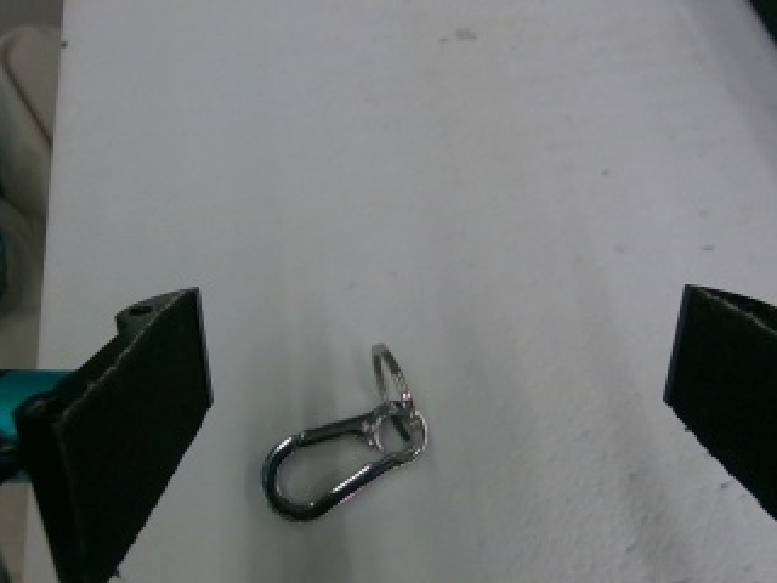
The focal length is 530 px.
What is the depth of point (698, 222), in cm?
19.1
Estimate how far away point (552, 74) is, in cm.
21.5
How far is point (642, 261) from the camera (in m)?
0.182
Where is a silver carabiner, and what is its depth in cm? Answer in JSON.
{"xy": [396, 409], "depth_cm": 15.5}
